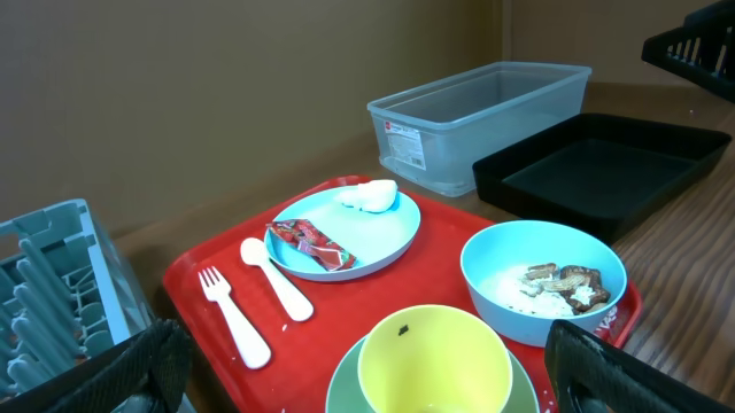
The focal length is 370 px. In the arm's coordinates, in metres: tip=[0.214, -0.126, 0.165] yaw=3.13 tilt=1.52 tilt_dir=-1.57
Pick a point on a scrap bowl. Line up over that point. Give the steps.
Scrap bowl: at (542, 279)
Going straight down, the gripper lands: below the picture
Error right in the picture ≈ 0.130 m
Error up in the picture ≈ 0.186 m
Picture right, in the arm's axes = (cos(yaw), sin(yaw)) = (cos(3.13), sin(3.13)) = (-1.000, 0.012)
Picture up, in the arm's axes = (-sin(yaw), cos(yaw)) = (-0.012, -1.000)
Move = error right × picture right + error up × picture up = 0.130 × (-1.000, 0.012) + 0.186 × (-0.012, -1.000) = (-0.132, -0.184) m
Target = tip + move = (0.214, -0.126) + (-0.132, -0.184) = (0.082, -0.310) m
Distance to move = √((-0.132)² + (-0.184)²) = 0.226 m
Lined up already (within 0.02 m)? 0.226 ≥ 0.02, so no
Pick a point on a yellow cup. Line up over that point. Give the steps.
Yellow cup: at (434, 361)
Going straight down, the gripper lands: below the picture
Error right in the picture ≈ 0.023 m
Error up in the picture ≈ 0.085 m
Picture right, in the arm's axes = (cos(yaw), sin(yaw)) = (cos(3.13), sin(3.13)) = (-1.000, 0.012)
Picture up, in the arm's axes = (-sin(yaw), cos(yaw)) = (-0.012, -1.000)
Move = error right × picture right + error up × picture up = 0.023 × (-1.000, 0.012) + 0.085 × (-0.012, -1.000) = (-0.024, -0.085) m
Target = tip + move = (0.214, -0.126) + (-0.024, -0.085) = (0.190, -0.211) m
Distance to move = √((-0.024)² + (-0.085)²) = 0.088 m
Lined up already (within 0.02 m)? 0.088 ≥ 0.02, so no
